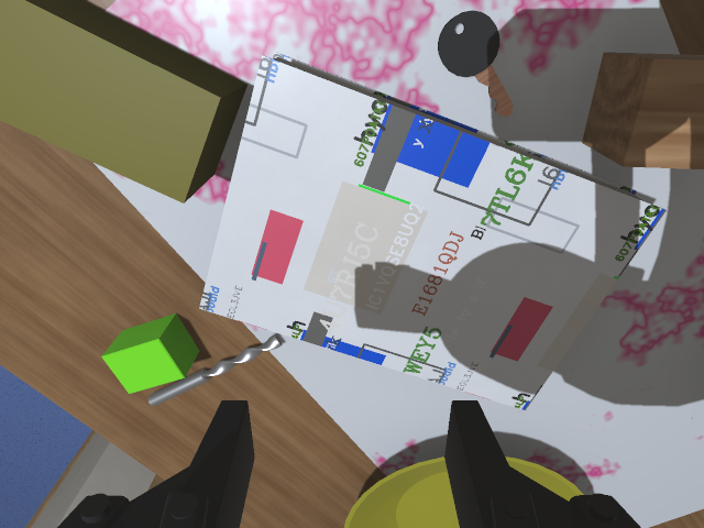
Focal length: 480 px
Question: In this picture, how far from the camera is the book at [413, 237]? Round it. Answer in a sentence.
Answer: It's about 8 inches away.

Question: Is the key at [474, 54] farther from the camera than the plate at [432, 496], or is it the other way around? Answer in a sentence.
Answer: That's the plate.

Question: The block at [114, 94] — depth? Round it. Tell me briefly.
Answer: About 7 inches from the camera.

